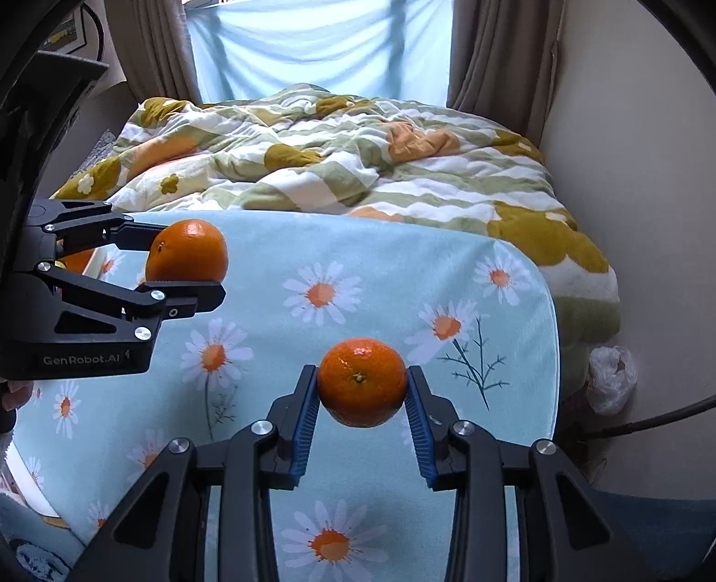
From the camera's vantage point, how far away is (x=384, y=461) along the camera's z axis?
0.486 feet

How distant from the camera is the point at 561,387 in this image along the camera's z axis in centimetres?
42.4

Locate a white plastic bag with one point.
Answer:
(610, 378)

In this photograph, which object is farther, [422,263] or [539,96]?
[539,96]

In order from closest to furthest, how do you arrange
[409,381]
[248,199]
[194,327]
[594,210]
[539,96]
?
1. [409,381]
2. [194,327]
3. [248,199]
4. [594,210]
5. [539,96]

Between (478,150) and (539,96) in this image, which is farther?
(539,96)

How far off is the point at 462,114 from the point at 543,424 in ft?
3.726

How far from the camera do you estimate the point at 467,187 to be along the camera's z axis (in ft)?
1.989

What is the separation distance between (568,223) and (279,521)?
1.899ft

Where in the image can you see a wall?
(644, 174)

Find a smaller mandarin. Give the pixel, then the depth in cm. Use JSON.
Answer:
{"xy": [362, 381], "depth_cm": 9.7}

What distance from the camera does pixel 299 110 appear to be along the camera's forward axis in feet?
2.799

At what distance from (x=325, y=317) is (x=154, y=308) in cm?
12.5

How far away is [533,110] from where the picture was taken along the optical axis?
826 mm

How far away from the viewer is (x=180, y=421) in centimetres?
15.8

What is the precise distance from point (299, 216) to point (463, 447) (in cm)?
25.4

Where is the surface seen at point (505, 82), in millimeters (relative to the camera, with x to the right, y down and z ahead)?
(616, -887, 823)

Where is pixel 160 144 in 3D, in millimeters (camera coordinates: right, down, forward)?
(-634, -481, 652)

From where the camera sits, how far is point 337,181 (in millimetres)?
528

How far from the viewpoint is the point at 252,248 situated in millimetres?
249

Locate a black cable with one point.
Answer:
(659, 420)
